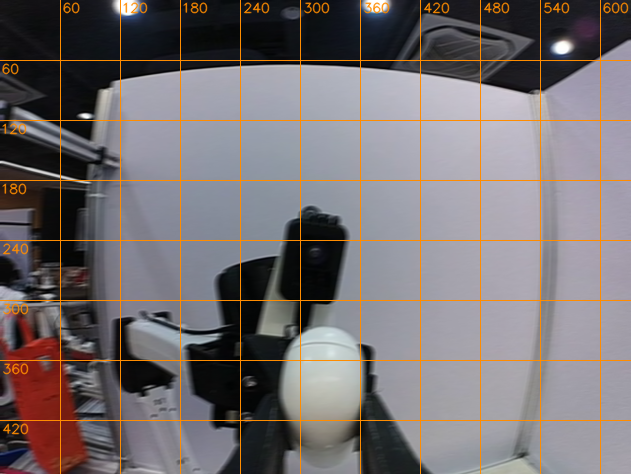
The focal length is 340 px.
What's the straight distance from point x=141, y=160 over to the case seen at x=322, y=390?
69.5 centimetres
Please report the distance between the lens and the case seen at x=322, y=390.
7.9 centimetres
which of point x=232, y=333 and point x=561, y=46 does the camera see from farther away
point x=561, y=46
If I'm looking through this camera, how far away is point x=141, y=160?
63.3 centimetres
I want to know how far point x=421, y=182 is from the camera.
66.6 centimetres
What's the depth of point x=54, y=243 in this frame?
65.9 centimetres
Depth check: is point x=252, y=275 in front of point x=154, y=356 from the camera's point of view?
yes
